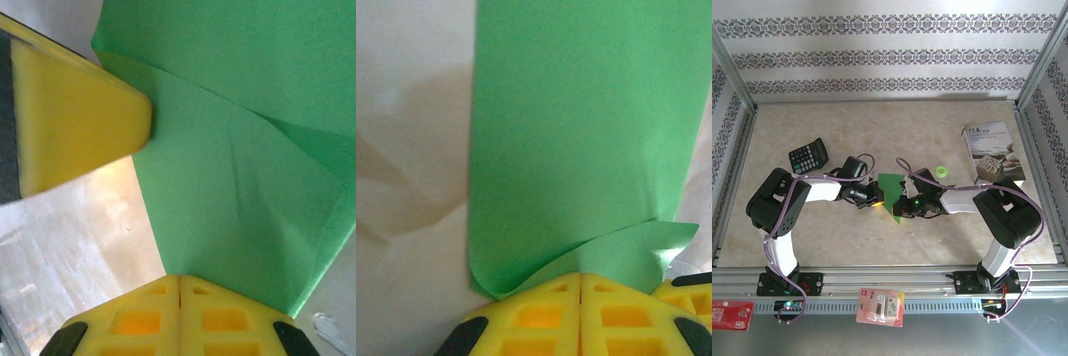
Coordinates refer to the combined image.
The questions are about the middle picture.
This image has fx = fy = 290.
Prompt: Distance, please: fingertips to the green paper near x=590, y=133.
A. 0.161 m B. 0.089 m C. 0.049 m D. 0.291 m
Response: C.

